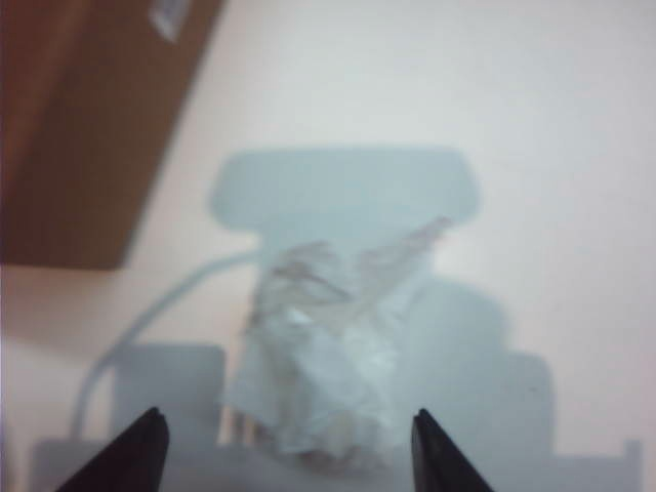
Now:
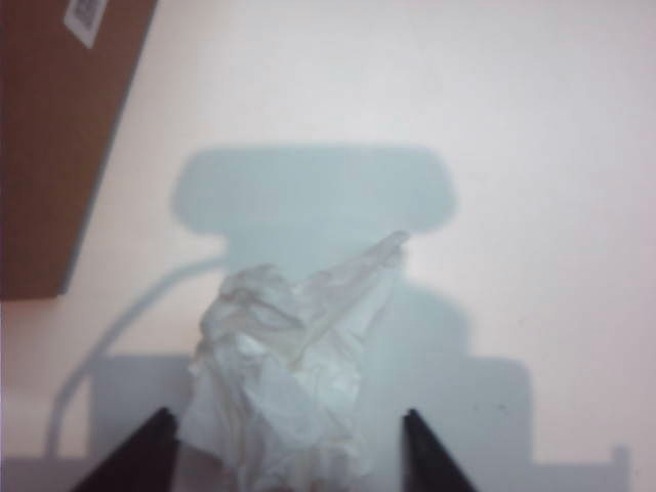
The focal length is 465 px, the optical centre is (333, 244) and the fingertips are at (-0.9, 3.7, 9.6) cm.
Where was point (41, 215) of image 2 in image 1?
[100, 199]
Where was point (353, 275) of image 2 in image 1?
[400, 254]
